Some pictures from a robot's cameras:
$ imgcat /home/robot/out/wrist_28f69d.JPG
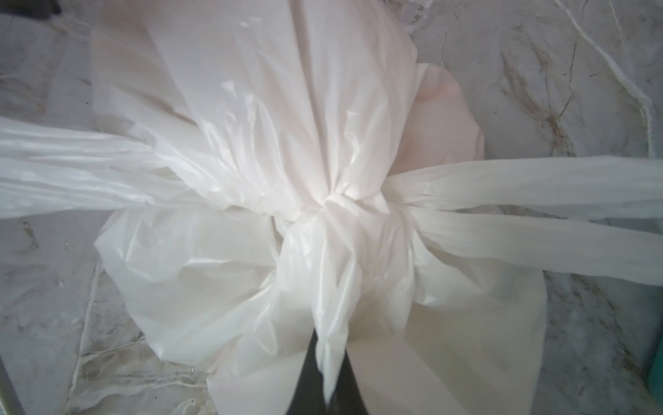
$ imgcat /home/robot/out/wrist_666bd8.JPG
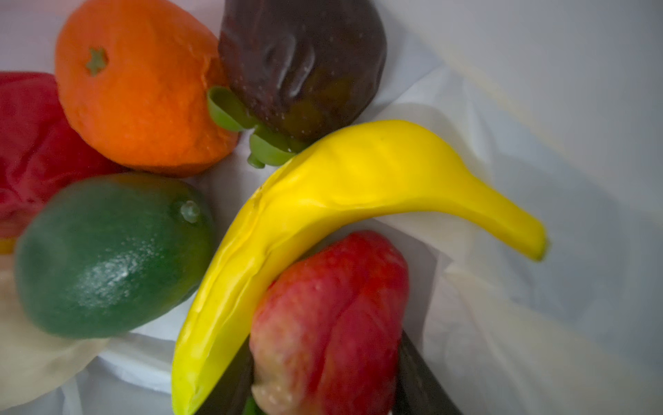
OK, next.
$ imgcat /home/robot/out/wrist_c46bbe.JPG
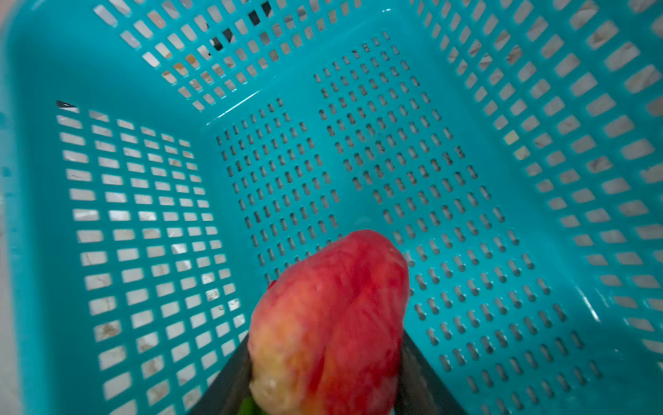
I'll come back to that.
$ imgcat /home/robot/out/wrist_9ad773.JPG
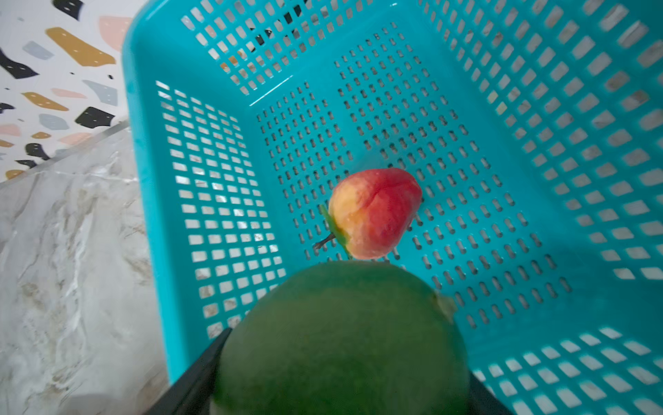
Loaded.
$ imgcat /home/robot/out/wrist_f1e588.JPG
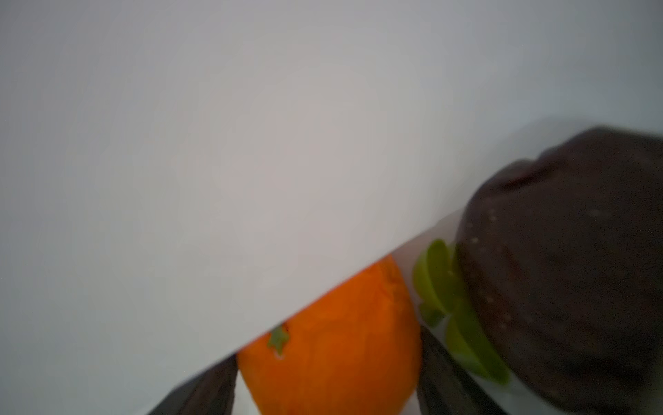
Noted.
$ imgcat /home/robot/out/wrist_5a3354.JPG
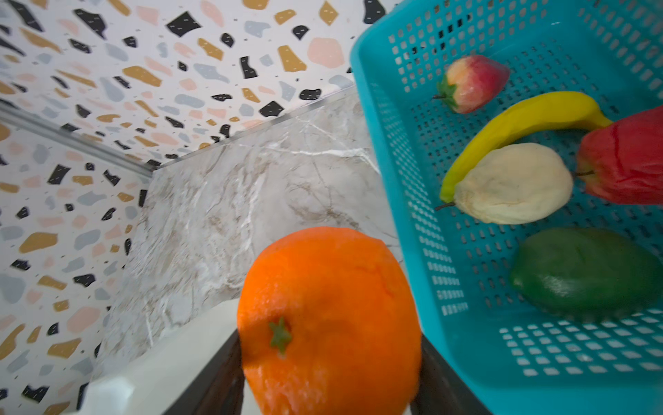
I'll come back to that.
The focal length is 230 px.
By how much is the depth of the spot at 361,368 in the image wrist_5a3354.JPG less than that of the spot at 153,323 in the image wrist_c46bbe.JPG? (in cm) 4.9 cm
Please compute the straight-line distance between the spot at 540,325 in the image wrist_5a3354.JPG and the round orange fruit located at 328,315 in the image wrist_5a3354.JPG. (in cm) Approximately 22.3 cm
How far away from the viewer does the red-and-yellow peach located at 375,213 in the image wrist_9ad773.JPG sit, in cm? Approximately 15.0 cm
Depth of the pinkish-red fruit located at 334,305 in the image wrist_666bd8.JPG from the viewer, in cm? Approximately 7.1 cm
